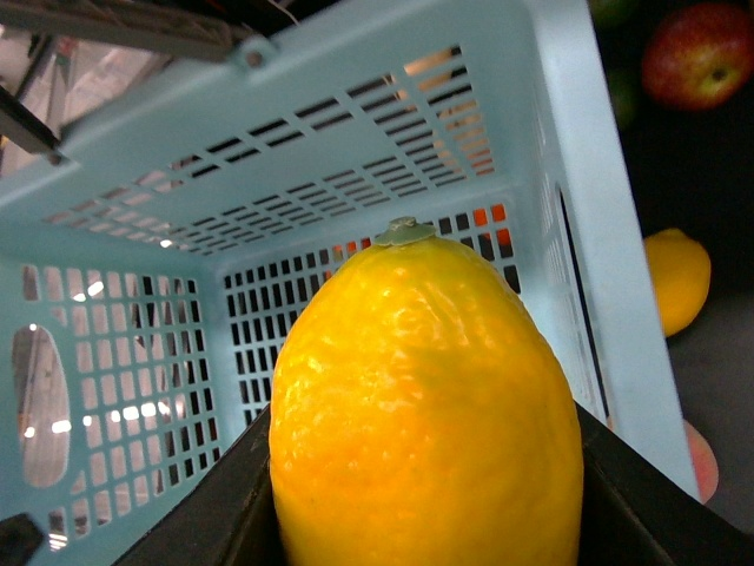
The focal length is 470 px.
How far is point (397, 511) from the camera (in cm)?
5.9
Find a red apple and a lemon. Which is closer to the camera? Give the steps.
Red apple: pixel (698, 61), depth ≈ 36.4 cm
Lemon: pixel (425, 439), depth ≈ 6.0 cm
Comparison: 6.0 < 36.4
Closer to the camera: lemon
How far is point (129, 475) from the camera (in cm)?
33.7
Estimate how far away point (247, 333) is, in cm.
43.4
